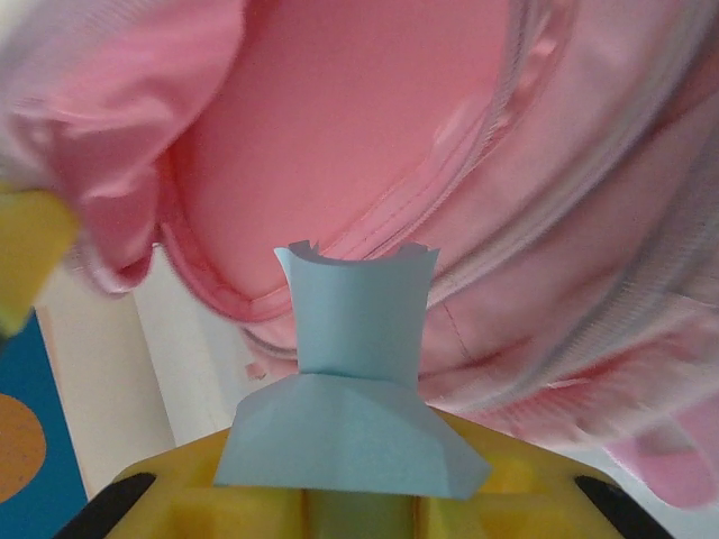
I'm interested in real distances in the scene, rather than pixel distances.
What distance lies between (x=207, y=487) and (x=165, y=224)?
191mm

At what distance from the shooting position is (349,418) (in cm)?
6.9

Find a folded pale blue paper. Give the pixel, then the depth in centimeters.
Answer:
(353,371), 8.0 centimeters

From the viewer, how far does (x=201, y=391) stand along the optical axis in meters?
0.575

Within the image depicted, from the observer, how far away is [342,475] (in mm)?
62

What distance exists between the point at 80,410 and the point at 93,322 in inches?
5.64

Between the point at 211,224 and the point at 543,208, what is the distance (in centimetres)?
16.0

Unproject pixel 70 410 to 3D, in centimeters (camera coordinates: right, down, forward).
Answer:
(-45.9, 22.5, 69.9)

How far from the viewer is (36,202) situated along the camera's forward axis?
13.4 centimetres

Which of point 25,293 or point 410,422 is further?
point 25,293

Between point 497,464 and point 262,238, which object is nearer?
point 497,464

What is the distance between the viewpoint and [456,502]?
58mm

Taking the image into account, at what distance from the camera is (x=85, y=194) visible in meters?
0.154

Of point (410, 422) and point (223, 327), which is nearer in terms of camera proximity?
point (410, 422)

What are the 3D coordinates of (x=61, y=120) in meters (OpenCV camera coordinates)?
(-0.095, -0.048, 0.141)

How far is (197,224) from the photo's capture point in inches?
9.01

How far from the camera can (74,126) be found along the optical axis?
0.476 ft

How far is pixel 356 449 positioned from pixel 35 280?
0.121m
